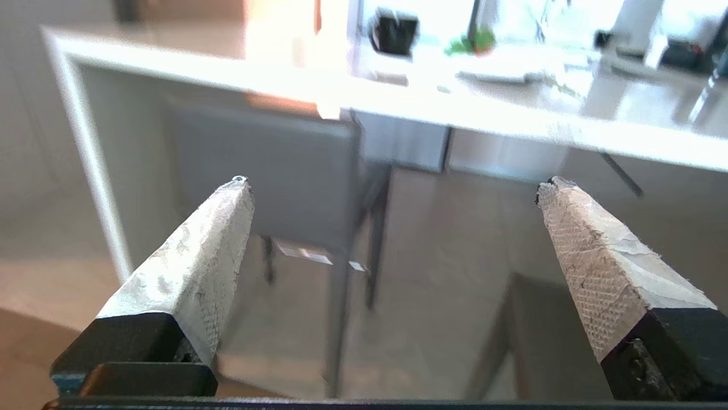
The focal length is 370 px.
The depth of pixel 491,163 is 236 cm.
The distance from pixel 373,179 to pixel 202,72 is 45 cm.
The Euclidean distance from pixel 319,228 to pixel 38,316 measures 107 cm.
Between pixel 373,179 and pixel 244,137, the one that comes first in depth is pixel 244,137.
